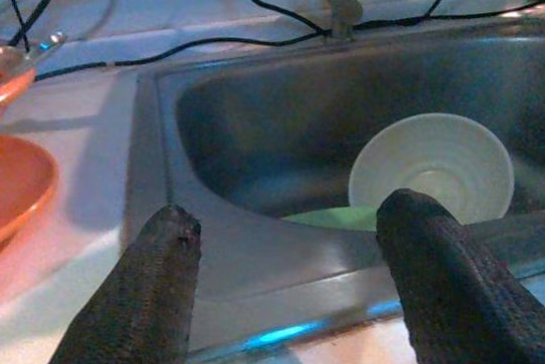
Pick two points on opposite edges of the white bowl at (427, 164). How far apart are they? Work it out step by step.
True size: about 16.1 cm
Edges: (357, 156), (514, 176)
Size in pixels = sqrt((514 - 357)^2 + (176 - 156)^2) = 158 px
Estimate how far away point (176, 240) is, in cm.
9.0
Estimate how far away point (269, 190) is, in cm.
52.8
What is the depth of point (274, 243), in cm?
17.2
